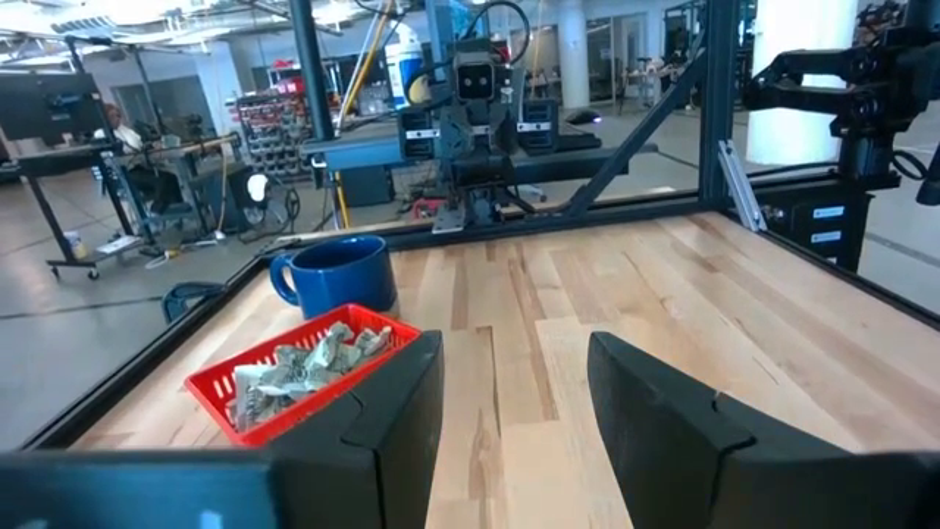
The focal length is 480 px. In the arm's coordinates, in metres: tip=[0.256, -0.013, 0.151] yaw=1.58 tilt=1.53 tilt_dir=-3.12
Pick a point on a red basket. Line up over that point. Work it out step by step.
Red basket: pixel (210, 384)
Spot straight below the gripper: below the picture
Offset right in the picture ≈ -0.227 m
Offset up in the picture ≈ 0.201 m
Picture right, in the arm's axes = (cos(yaw), sin(yaw)) = (cos(1.58), sin(1.58)) = (-0.009, 1.000)
Picture up, in the arm's axes = (-sin(yaw), cos(yaw)) = (-1.000, -0.009)
Move = offset right × picture right + offset up × picture up = -0.227 × (-0.009, 1.000) + 0.201 × (-1.000, -0.009) = (-0.199, -0.229) m
Goal = tip + move = (0.256, -0.013) + (-0.199, -0.229) = (0.057, -0.242) m
Length of the move = √((-0.199)² + (-0.229)²) = 0.303 m
Lined up already (within 0.02 m)? 0.303 ≥ 0.02, so no
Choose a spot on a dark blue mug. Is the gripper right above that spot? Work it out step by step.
Dark blue mug: pixel (341, 271)
Spot straight below the gripper: below the picture
Offset right in the picture ≈ -0.145 m
Offset up in the picture ≈ 0.307 m
Picture right, in the arm's axes = (cos(yaw), sin(yaw)) = (cos(1.58), sin(1.58)) = (-0.009, 1.000)
Picture up, in the arm's axes = (-sin(yaw), cos(yaw)) = (-1.000, -0.009)
Move = offset right × picture right + offset up × picture up = -0.145 × (-0.009, 1.000) + 0.307 × (-1.000, -0.009) = (-0.306, -0.148) m
Goal = tip + move = (0.256, -0.013) + (-0.306, -0.148) = (-0.050, -0.161) m
Length of the move = √((-0.306)² + (-0.148)²) = 0.340 m
Lined up (within 0.02 m)? 0.340 ≥ 0.02, so no
